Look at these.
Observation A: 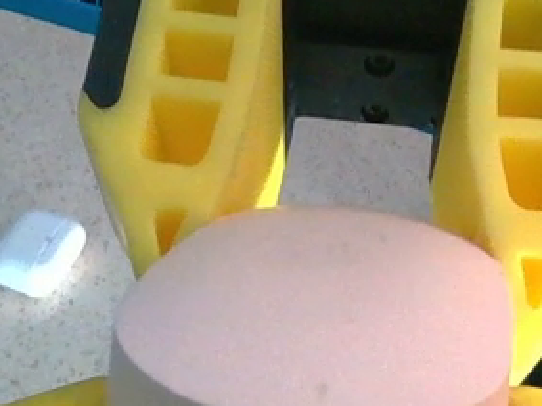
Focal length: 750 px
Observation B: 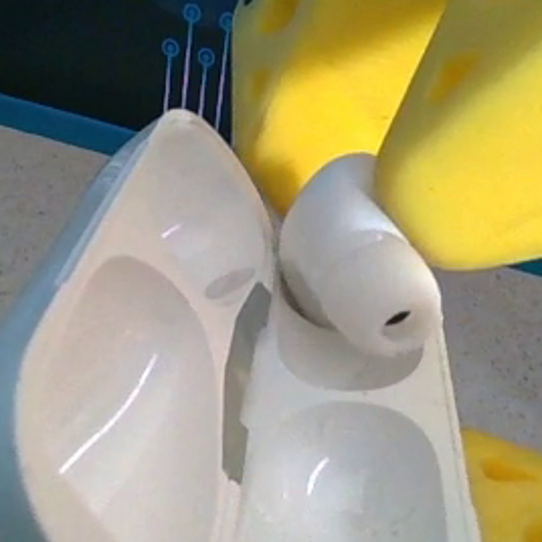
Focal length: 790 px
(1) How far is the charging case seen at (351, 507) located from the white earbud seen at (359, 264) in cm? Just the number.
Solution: 2.3
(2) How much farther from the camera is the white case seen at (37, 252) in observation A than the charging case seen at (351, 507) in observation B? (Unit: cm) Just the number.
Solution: 36.1
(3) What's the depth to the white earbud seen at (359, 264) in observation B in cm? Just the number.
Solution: 7.9
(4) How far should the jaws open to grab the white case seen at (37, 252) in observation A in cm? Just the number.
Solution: 4.3
